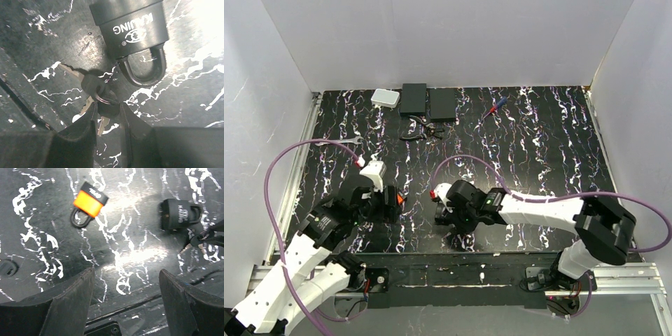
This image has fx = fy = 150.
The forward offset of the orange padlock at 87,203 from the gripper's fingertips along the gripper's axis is 5.4 in.
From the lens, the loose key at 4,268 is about 9.6 in away.
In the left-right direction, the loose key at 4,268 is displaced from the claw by 7.9 in left.
